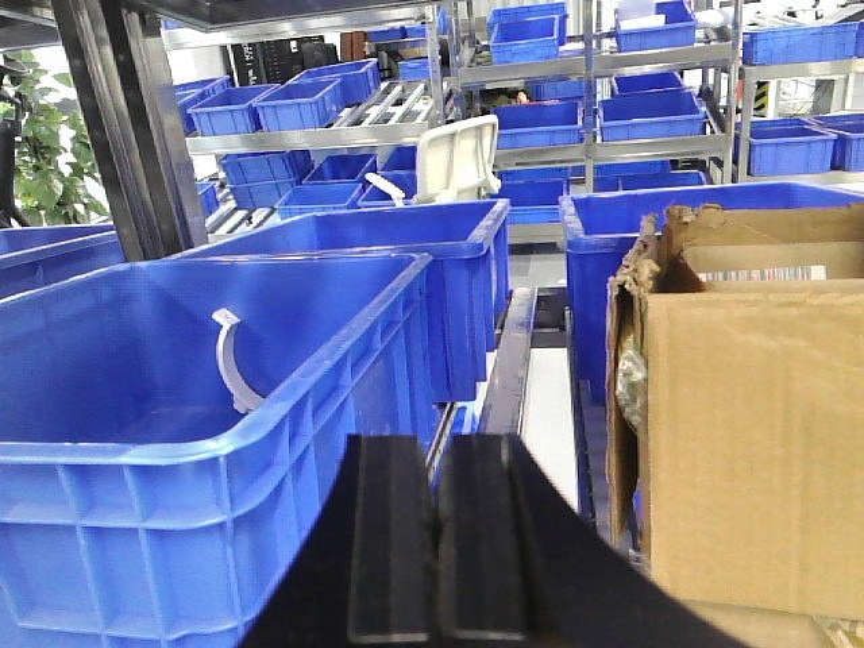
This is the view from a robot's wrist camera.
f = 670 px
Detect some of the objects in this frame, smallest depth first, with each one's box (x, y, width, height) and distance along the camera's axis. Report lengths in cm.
1. cardboard box: [608, 205, 256, 421], 29.9 cm
2. blue plastic bin: [184, 200, 325, 201], 63.1 cm
3. blue plastic bin: [0, 255, 433, 393], 64.7 cm
4. white plastic part: [212, 308, 51, 106], 66.5 cm
5. blue plastic bin: [562, 182, 299, 220], 99.7 cm
6. white plastic part: [414, 115, 87, 89], 221.0 cm

